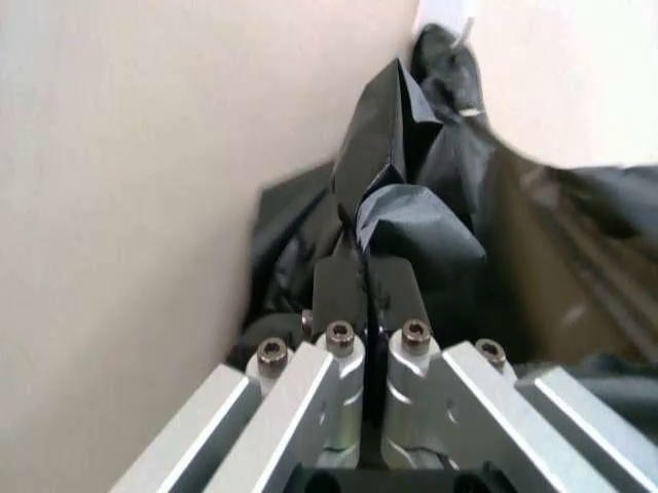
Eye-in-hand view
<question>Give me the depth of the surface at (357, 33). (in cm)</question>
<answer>26.4 centimetres</answer>
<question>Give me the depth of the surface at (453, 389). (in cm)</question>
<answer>7.5 centimetres</answer>
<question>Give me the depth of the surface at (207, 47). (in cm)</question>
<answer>22.3 centimetres</answer>
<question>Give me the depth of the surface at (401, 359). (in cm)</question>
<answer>8.7 centimetres</answer>
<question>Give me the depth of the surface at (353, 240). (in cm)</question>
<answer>13.0 centimetres</answer>
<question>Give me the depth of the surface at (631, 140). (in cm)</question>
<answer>44.6 centimetres</answer>
